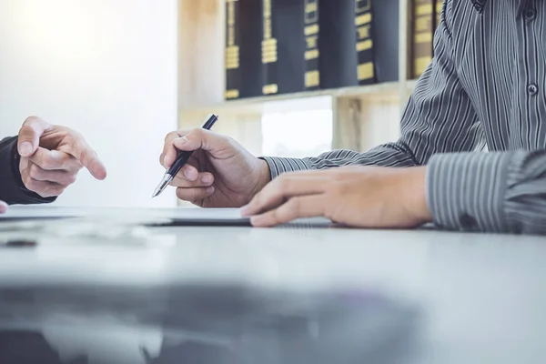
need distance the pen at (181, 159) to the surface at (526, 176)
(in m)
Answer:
0.473 meters
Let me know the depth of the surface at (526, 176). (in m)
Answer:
Estimated at 0.778 meters.
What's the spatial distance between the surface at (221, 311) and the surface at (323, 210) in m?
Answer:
Close to 0.253 meters.
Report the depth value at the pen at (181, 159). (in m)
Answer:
Roughly 1.127 meters.
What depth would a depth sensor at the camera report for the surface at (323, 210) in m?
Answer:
0.813 meters from the camera.
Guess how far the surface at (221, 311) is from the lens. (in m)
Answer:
Somewhere near 0.577 meters.
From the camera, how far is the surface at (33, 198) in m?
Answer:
Depth: 1.369 meters.
